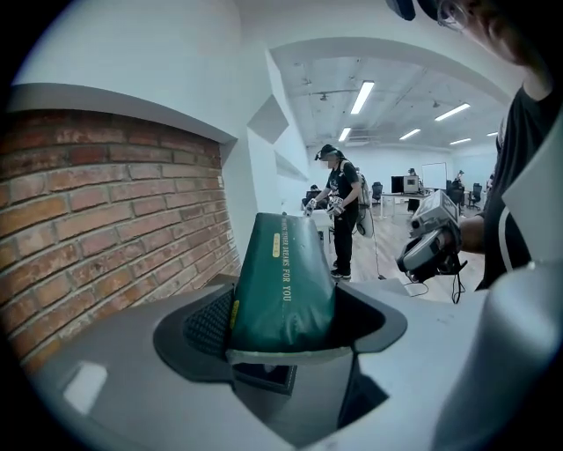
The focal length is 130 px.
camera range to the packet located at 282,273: 0.098 m
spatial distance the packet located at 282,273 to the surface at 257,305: 0.030 m
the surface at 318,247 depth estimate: 0.112 m
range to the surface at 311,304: 0.082 m
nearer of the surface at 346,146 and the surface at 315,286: the surface at 315,286
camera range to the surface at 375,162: 4.016 m
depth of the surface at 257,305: 0.083 m
